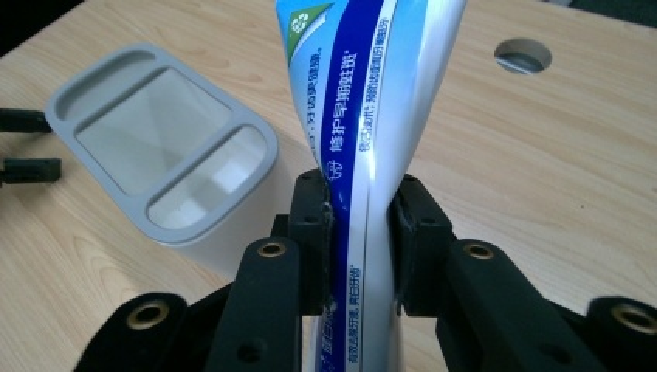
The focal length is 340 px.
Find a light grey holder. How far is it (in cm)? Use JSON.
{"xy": [174, 146], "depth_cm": 17.9}
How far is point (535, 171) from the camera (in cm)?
26.0
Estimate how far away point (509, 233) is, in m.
0.240
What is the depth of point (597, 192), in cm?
24.5
